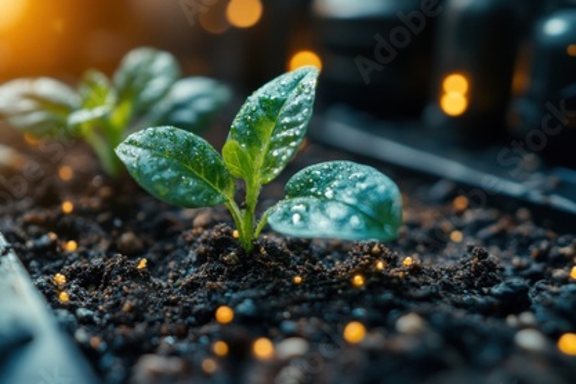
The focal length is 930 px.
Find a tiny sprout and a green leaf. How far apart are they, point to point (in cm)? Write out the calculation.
Tiny sprout: at (260, 166), depth ~ 25.1 cm
Green leaf: at (339, 203), depth ~ 22.8 cm
Difference in the image plane ~ 2.1 cm
Depth difference = 25.1 - 22.8 = 2.3 cm
Total distance = sqrt(difference in the image plane**2 + depth difference**2) = sqrt(2.1**2 + 2.3**2) = 3.1 cm
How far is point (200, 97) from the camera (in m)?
0.33
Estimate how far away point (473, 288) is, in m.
0.25
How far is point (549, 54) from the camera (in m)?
0.34
